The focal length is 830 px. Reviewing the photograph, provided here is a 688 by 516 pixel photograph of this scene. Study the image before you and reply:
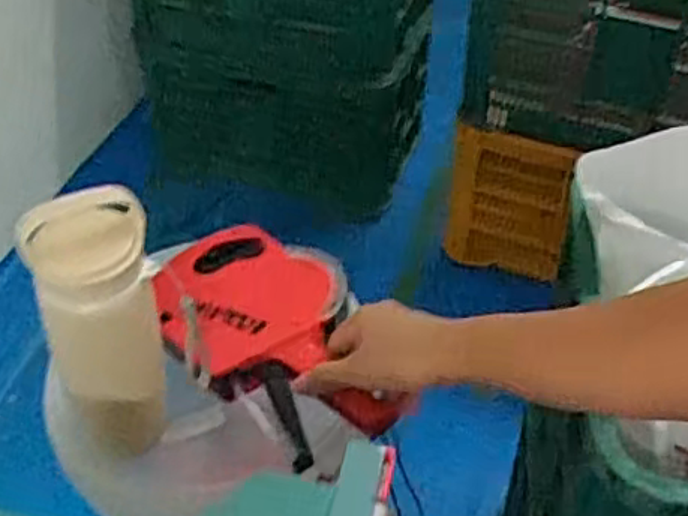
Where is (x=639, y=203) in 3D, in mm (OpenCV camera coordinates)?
(247, -46, 692)

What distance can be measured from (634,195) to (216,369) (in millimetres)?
370

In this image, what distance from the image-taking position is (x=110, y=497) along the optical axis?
1.992 feet

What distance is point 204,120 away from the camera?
1582 millimetres

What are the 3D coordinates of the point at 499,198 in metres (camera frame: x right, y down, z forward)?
(0.258, -0.098, 1.369)

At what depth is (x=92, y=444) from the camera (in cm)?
60.3

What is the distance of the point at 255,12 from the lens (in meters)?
1.380

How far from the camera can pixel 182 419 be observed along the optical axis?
2.022 feet

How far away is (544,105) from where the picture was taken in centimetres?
124.3

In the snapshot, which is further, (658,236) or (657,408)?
(658,236)

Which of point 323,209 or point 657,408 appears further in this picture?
point 323,209

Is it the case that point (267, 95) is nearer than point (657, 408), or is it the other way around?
point (657, 408)

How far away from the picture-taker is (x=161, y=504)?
609 mm

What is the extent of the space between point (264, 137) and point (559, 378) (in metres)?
1.229

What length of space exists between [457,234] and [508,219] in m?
0.090

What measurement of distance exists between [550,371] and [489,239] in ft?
3.123

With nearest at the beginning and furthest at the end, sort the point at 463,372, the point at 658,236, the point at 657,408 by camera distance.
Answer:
the point at 657,408
the point at 463,372
the point at 658,236

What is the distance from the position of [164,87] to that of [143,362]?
1034mm

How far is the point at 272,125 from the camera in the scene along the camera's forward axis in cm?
163.1

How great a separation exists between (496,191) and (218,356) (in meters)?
0.841

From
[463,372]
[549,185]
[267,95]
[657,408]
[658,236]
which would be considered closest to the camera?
[657,408]

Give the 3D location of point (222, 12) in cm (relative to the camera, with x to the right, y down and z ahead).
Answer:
(-20.0, -40.4, 136.5)

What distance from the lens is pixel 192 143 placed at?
5.293 ft
